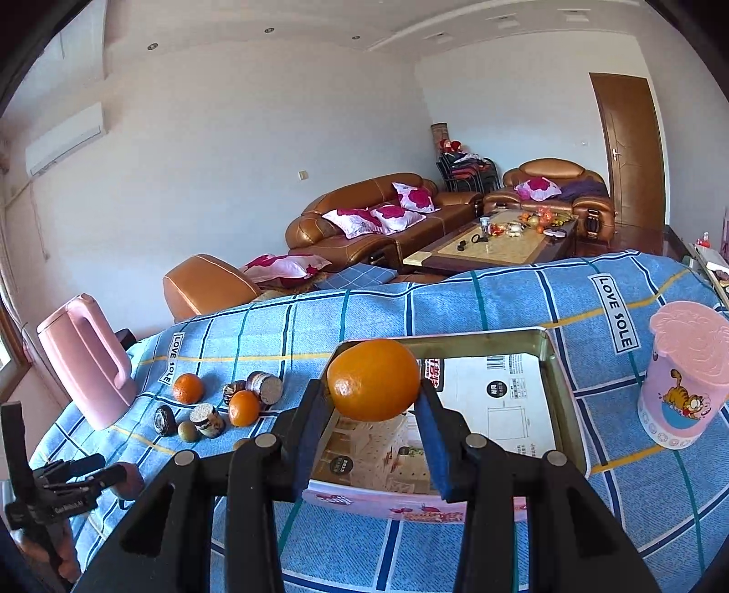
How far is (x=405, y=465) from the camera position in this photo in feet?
0.627

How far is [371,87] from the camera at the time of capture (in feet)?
9.019

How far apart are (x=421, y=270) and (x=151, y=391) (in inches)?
52.66

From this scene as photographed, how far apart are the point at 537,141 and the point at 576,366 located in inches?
160.31

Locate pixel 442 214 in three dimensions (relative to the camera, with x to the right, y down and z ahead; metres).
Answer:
(0.768, -1.017, 2.676)

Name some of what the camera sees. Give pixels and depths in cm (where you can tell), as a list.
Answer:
- open tin box (567, 397): 14.7 cm
- held orange (373, 380): 10.1 cm
- cup (684, 378)

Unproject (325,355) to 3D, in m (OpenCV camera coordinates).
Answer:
(-0.048, 0.047, 0.318)

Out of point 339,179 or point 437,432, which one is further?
point 339,179

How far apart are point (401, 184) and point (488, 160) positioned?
156.9 cm

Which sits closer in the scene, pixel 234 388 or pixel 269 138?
pixel 234 388

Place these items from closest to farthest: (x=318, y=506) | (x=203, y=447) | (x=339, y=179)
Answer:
(x=318, y=506) < (x=203, y=447) < (x=339, y=179)

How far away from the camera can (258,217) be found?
2.291 metres

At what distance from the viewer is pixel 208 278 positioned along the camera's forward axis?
1091mm

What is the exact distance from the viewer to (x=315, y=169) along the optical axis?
2.569 metres

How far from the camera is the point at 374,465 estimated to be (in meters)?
0.197

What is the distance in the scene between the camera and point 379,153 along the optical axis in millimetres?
3049

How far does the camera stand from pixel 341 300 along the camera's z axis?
0.342 meters

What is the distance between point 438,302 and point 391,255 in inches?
73.39
